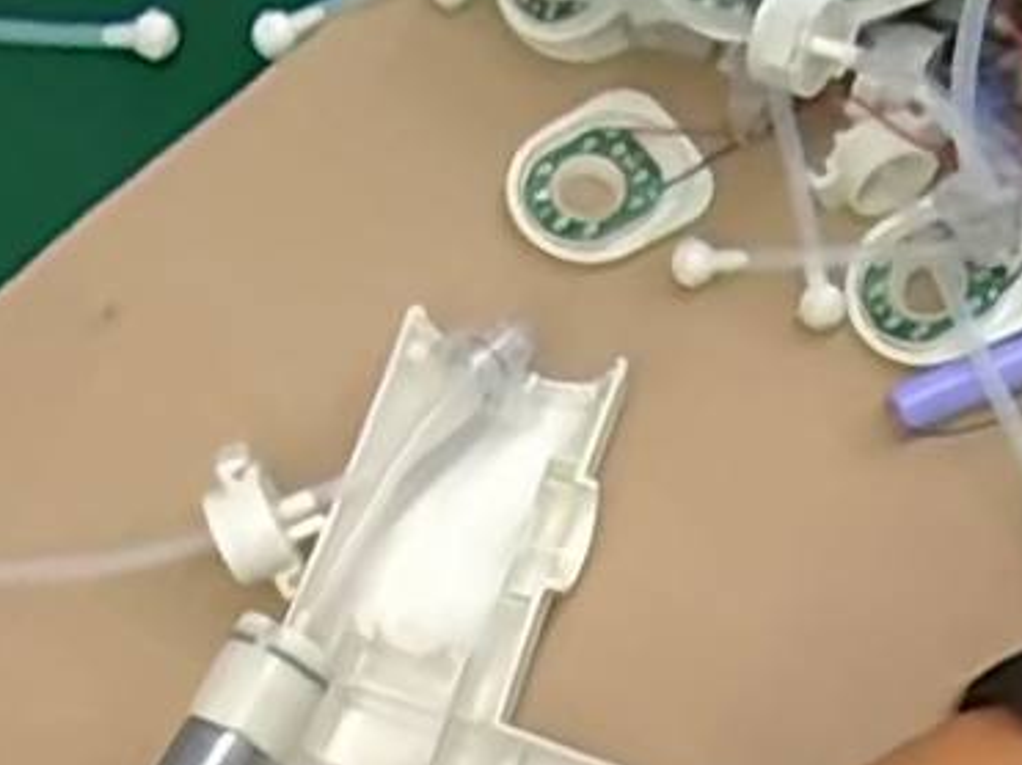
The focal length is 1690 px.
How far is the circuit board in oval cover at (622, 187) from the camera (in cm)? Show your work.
Edge pixels: (520, 233), (688, 134)
Actual size ≈ 5.8 cm
Size in the image = √((688 - 520)² + (233 - 134)²) = 195 px
Distance from the camera = focal length · actual size / size in the image = 1690 · 5.8 / 195 = 50.3 cm
